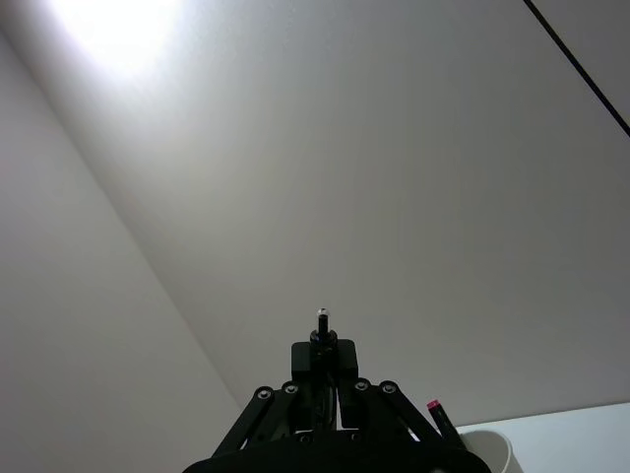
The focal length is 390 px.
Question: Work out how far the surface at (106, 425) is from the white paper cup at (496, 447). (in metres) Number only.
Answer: 0.684

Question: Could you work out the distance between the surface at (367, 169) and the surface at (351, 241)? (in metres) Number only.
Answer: 0.114

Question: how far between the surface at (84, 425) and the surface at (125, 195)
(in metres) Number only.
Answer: 0.484

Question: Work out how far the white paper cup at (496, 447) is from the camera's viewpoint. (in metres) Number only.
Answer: 0.337

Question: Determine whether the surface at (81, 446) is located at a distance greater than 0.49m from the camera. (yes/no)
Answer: Yes.

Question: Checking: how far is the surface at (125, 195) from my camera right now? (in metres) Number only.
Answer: 0.901

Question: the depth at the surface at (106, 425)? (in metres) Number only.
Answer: 0.717

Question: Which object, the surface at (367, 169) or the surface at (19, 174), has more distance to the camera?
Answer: surface at (19, 174)

